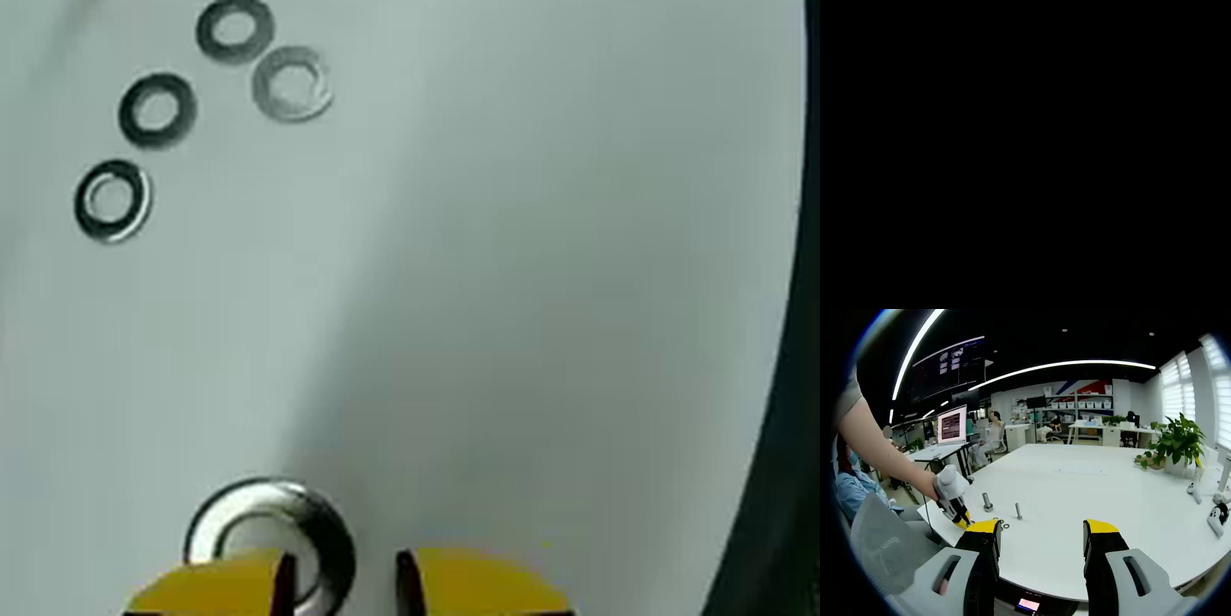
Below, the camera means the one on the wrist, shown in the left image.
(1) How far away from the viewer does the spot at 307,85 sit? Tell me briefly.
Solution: About 14.7 centimetres from the camera.
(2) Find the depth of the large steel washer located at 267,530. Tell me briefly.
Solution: 13.4 centimetres from the camera.
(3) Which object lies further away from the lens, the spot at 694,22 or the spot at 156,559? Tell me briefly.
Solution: The spot at 694,22, I'd say.
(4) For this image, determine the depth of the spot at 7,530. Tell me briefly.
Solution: About 13.0 centimetres from the camera.
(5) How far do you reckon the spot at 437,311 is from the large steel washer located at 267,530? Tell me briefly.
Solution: Close to 6.1 centimetres.
